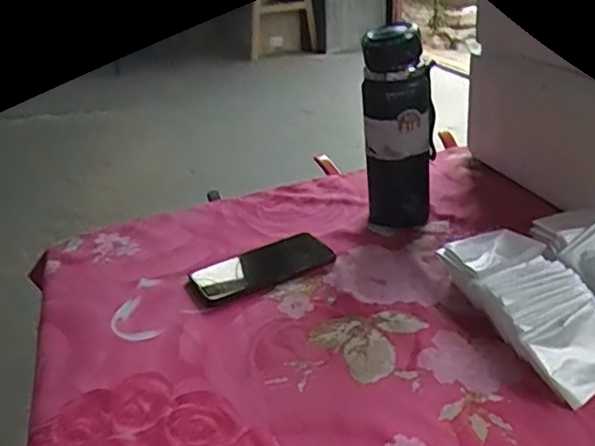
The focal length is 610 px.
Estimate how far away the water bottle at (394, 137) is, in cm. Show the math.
Endpoints: (396, 22), (402, 226)
Real size ≈ 24.9 cm
Size in the image = √((402 - 396)² + (226 - 22)²) = 204 px
Depth = focal length × real size / size in the image = 610 × 24.9 / 204 = 74.5 cm
